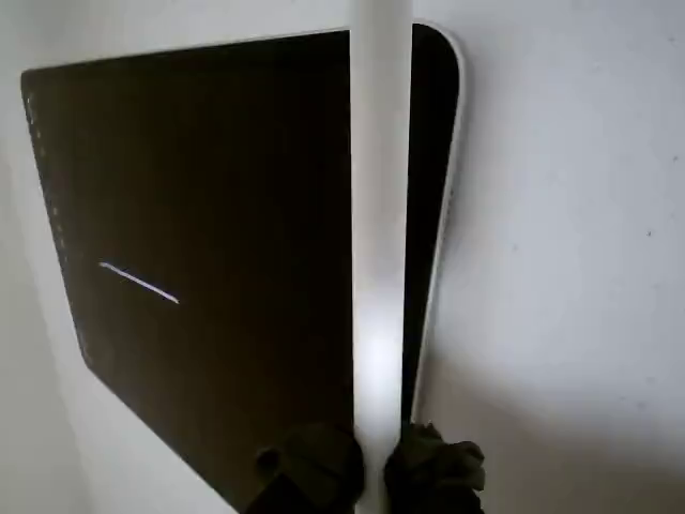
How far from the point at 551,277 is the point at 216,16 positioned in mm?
110

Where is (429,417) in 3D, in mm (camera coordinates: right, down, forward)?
(30, 35, 97)

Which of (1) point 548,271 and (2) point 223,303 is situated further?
(2) point 223,303

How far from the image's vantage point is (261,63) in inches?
3.69

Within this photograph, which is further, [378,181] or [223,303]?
[223,303]

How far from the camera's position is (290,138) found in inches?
3.72

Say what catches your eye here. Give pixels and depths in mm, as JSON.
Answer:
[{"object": "ipad", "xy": [213, 161], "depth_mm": 118}, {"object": "apple pencil", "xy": [380, 268], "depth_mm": 73}]

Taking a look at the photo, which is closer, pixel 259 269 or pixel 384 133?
pixel 384 133

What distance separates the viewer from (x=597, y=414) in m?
0.071

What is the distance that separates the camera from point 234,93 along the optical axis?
0.338 ft

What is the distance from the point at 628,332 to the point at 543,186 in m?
0.029

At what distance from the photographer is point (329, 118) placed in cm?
8.6

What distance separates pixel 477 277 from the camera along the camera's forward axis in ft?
0.256

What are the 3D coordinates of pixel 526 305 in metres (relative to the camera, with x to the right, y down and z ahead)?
(0.042, 0.005, 0.074)

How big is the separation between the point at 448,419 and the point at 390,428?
0.061ft

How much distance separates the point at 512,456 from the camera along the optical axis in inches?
3.34

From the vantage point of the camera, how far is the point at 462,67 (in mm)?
68
